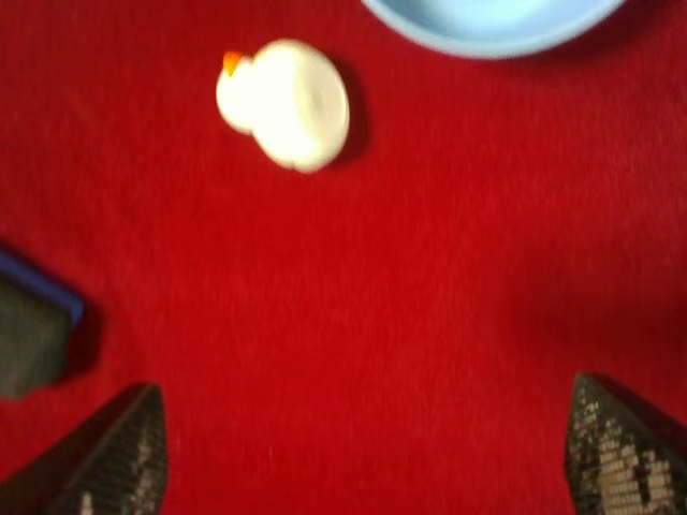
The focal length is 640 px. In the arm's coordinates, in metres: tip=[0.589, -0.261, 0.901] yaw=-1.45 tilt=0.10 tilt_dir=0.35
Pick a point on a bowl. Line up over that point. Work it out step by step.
Bowl: pixel (485, 29)
Spot straight below the gripper: (359, 214)
Offset right in the image ≈ 0.050 m
Offset up in the image ≈ 0.077 m
Image right, in the arm's axes = (cos(yaw), sin(yaw)) = (cos(-1.45), sin(-1.45)) = (0.121, -0.993)
Image up, in the arm's axes = (-sin(yaw), cos(yaw)) = (0.993, 0.121)
Move = offset right × image right + offset up × image up = 0.050 × (0.121, -0.993) + 0.077 × (0.993, 0.121) = (0.083, -0.040) m
Goal = tip + move = (0.589, -0.261) + (0.083, -0.040) = (0.672, -0.301) m
Distance to move = √(0.083² + (-0.040)²) = 0.092 m
Lined up to begin with (within 0.02 m)? 0.092 ≥ 0.02, so no
